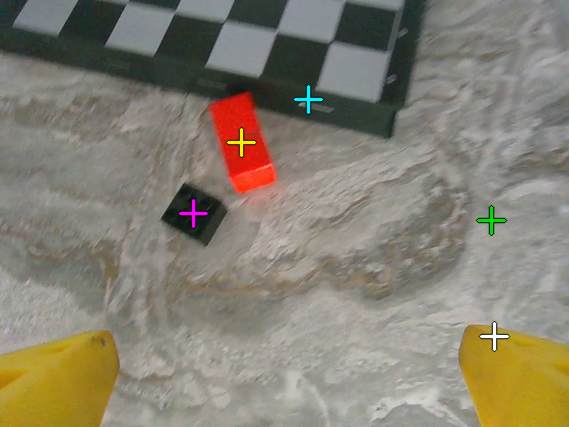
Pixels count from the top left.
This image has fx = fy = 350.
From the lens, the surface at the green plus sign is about 9.4 inches away.
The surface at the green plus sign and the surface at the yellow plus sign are 7.1 inches apart.
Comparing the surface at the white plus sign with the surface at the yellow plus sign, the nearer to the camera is the surface at the white plus sign.
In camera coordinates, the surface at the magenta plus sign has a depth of 9.1 inches.
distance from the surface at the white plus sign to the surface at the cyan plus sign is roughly 7.7 inches
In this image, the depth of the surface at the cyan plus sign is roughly 9.4 inches.
